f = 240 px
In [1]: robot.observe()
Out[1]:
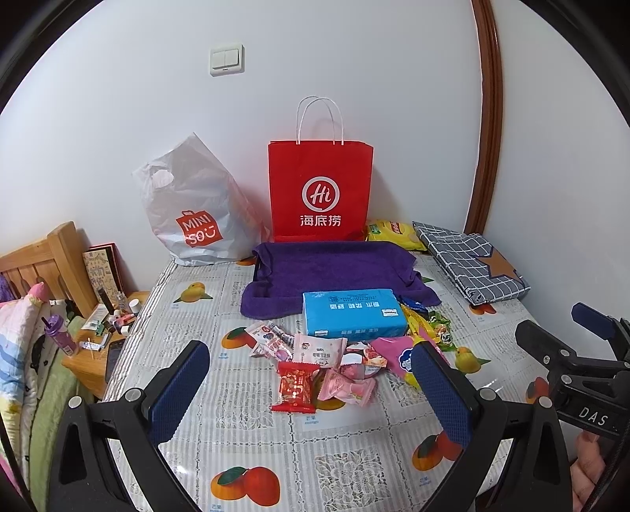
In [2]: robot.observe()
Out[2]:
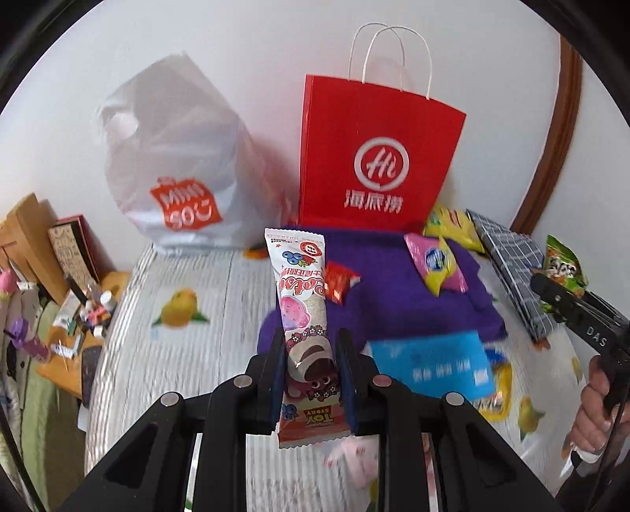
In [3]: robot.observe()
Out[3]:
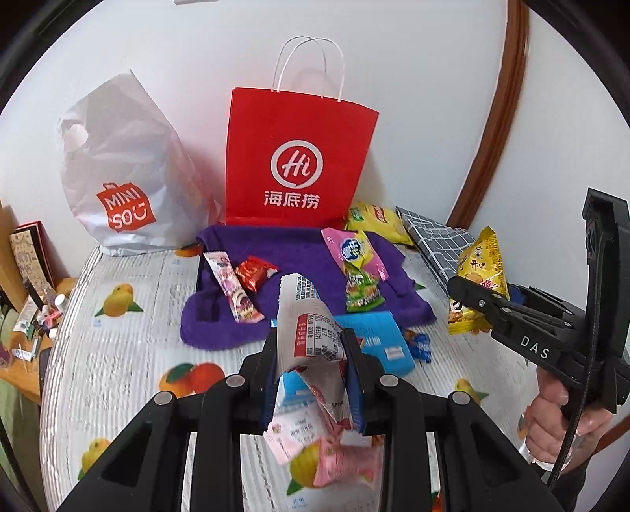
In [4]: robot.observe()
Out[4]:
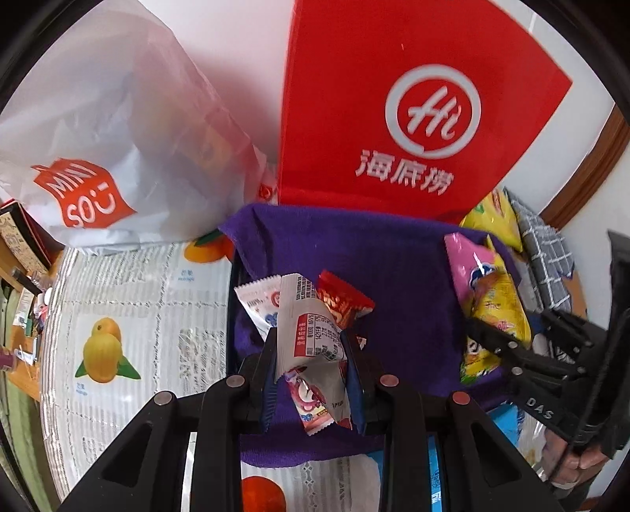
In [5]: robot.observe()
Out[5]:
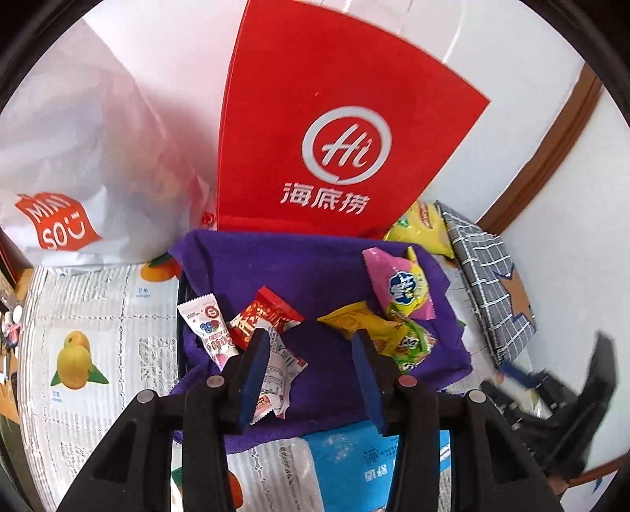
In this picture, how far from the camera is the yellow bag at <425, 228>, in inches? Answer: ~14.8 inches
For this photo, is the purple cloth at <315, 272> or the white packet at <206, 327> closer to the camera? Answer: The white packet
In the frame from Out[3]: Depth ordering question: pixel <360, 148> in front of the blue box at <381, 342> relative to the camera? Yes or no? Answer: No
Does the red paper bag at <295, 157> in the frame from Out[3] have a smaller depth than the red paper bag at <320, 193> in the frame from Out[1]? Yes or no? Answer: Yes
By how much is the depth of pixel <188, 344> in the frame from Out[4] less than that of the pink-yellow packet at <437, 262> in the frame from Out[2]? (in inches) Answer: 6.1 inches
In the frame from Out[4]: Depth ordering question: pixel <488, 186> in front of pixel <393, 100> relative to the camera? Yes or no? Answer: No
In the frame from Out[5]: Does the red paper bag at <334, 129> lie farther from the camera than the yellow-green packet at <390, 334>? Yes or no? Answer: No
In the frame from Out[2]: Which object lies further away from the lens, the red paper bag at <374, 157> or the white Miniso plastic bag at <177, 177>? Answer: The red paper bag
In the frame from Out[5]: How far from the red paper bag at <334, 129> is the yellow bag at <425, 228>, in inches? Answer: ~10.5 inches
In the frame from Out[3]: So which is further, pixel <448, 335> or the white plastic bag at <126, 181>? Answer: Pixel <448, 335>
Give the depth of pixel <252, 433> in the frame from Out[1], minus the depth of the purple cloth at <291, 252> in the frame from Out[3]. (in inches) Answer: -7.2 inches
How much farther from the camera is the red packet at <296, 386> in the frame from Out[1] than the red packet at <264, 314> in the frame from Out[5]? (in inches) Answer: 2.3 inches
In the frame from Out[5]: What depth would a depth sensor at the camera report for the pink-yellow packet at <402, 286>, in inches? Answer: ~10.4 inches
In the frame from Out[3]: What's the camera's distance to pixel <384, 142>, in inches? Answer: ~19.2 inches
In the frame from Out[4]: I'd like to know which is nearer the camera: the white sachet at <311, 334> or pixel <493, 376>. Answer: The white sachet at <311, 334>
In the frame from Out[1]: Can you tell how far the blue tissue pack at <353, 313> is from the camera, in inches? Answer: ~14.0 inches
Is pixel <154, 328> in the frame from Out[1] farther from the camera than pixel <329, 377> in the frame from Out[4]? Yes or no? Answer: Yes
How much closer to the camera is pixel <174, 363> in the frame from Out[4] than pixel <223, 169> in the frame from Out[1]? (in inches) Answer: 11.4 inches
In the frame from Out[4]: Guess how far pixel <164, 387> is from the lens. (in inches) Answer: ~6.3 inches
